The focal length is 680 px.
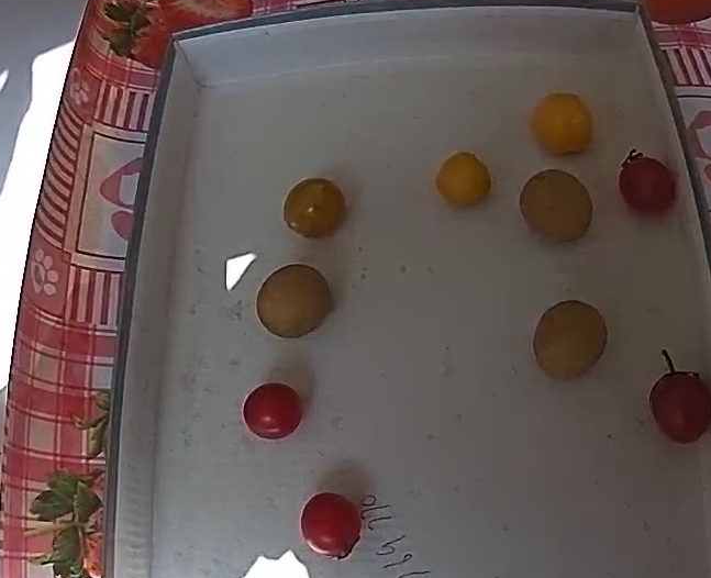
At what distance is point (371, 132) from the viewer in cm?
28.5

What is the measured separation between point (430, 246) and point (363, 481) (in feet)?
0.302

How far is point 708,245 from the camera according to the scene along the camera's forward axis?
0.696 feet

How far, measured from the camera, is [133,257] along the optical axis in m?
0.243

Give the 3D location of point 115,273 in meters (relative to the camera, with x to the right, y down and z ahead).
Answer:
(-0.099, -0.009, 0.271)

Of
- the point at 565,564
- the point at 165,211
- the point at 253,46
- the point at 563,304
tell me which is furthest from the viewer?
the point at 253,46

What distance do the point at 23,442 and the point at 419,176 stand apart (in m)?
0.181

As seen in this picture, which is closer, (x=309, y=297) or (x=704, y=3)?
(x=309, y=297)

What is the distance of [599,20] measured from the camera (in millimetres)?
270

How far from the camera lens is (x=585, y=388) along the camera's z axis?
226 millimetres

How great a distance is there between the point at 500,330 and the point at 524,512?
6.5 cm

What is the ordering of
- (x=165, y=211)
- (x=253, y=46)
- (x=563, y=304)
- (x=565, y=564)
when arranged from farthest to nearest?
(x=253, y=46) → (x=165, y=211) → (x=563, y=304) → (x=565, y=564)

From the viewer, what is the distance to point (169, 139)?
27.9 centimetres

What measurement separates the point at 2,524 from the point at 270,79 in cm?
22.2

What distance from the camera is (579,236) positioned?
0.250m

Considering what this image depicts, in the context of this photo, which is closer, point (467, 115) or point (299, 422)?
point (299, 422)

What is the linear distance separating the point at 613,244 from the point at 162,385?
181mm

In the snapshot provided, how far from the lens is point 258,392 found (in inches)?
9.00

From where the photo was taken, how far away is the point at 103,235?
0.275 metres

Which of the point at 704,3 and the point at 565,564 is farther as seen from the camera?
the point at 704,3

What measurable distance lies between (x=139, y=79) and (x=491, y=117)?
168 millimetres

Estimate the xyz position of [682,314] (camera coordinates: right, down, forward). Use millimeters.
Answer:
(120, 5, 231)

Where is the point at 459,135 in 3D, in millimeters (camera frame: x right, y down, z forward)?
(43, -65, 277)
